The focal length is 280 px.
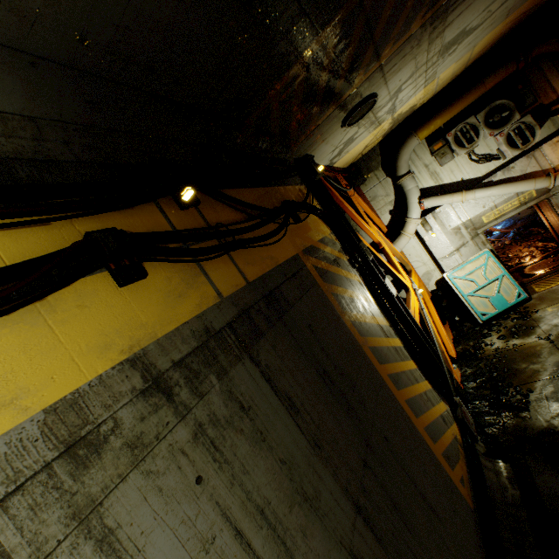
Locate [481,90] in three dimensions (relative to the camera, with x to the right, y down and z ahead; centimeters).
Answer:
(584, -546, 807)

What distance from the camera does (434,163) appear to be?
9.58m

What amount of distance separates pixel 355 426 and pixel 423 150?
988cm

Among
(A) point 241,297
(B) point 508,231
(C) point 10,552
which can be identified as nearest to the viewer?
(C) point 10,552

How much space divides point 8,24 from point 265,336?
2514 mm

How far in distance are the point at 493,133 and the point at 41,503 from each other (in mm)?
11434

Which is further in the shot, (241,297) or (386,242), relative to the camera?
(386,242)

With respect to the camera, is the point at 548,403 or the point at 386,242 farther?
the point at 386,242

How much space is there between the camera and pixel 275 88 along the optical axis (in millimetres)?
3385

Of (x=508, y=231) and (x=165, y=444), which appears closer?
(x=165, y=444)

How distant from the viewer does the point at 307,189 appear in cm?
548

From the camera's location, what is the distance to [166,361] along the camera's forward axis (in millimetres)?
1756

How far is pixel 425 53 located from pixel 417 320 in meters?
5.67

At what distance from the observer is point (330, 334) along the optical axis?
3.45 metres

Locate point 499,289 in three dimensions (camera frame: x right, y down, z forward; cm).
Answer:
(721, 33, 918)

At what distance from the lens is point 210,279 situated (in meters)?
2.40

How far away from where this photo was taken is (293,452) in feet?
7.02

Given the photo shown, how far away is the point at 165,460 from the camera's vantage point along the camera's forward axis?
4.87 ft

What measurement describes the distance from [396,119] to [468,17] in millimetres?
3567

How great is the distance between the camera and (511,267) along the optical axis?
448 inches

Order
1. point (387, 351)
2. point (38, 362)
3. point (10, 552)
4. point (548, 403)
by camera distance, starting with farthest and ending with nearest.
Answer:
point (548, 403), point (387, 351), point (38, 362), point (10, 552)

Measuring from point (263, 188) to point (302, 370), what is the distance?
8.79 feet

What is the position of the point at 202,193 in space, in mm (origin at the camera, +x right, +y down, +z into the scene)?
(-808, -899, 2922)
